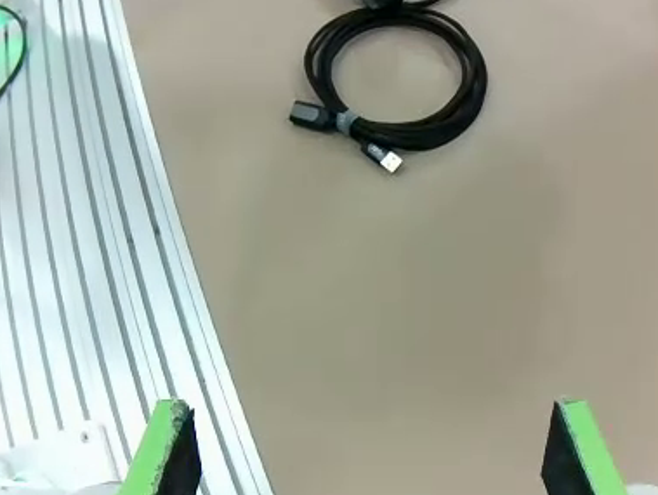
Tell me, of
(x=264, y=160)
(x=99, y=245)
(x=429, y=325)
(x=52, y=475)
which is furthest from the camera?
(x=99, y=245)

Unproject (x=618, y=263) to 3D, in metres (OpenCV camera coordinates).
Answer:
(0.214, 0.011, 0.431)

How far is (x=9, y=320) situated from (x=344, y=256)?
15.45 inches

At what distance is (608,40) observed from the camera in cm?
51.9

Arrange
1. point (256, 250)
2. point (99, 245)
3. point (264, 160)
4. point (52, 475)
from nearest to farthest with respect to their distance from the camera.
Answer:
point (256, 250) → point (264, 160) → point (52, 475) → point (99, 245)

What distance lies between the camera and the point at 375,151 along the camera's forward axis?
47.1cm

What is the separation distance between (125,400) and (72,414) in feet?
0.19

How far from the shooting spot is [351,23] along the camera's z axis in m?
0.52

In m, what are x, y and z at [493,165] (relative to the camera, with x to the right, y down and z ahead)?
(0.127, -0.063, 0.471)

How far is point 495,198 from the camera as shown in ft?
1.51

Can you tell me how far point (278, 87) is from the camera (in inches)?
20.28

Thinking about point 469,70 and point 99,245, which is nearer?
point 469,70

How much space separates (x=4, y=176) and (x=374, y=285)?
0.50m

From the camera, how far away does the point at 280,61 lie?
0.53 m

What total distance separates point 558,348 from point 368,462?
151mm

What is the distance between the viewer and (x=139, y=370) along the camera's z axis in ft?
1.89

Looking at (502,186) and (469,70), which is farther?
(469,70)

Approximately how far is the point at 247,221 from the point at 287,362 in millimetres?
112

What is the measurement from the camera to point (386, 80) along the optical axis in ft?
1.68

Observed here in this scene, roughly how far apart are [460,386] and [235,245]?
190 mm

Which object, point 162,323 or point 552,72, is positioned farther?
point 162,323

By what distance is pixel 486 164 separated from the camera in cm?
47.1

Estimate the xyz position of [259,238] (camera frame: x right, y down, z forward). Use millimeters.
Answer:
(-51, -6, 458)
